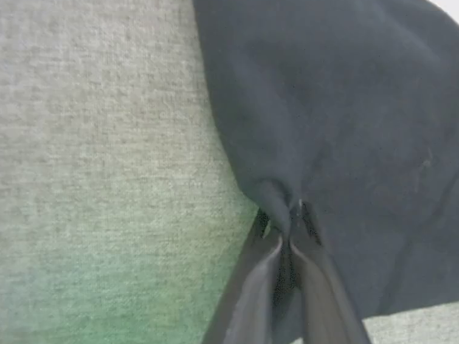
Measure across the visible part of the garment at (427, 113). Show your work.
True size: about 13.0 cm
Edge pixels: (427, 1), (427, 306)
Size in the image = 306 - 1 = 305 px
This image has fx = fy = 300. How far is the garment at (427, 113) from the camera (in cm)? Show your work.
Distance from the camera = focal length * true size / size in the image = 300 * 13.0 / 305 = 12.8 cm
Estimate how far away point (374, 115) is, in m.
0.12
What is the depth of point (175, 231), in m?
0.09
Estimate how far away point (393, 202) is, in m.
0.12
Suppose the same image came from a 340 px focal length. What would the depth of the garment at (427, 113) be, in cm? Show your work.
Distance from the camera = focal length * true size / size in the image = 340 * 13.0 / 305 = 14.5 cm
